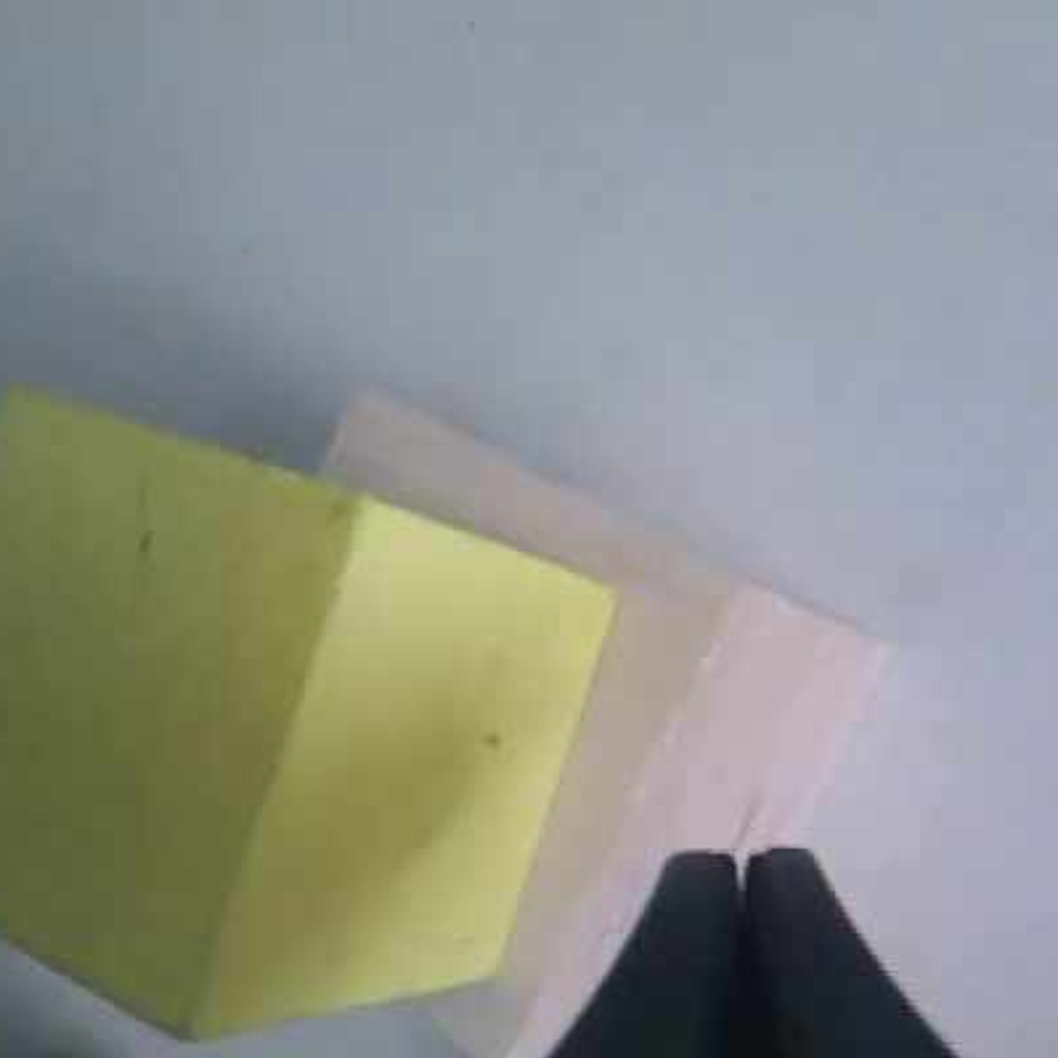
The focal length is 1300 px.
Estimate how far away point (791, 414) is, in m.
0.275
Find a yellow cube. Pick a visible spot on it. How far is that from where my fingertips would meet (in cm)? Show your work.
Where the fingertips would meet: at (742, 953), depth ≈ 12.0 cm
Yellow cube: at (232, 727), depth ≈ 14.3 cm
Forward = object depth - fingertip depth = 14.3 - 12.0 = 2.3 cm
Right of the fingertips ≈ -5.5 cm
Down from the fingertips ≈ -1.8 cm
Straight-line distance = sqrt(forward^2 + right^2 + down^2) = sqrt(2.3^2 + (-5.5)^2 + (-1.8)^2) = 6.2 cm
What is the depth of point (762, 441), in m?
0.277
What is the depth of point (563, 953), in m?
0.187
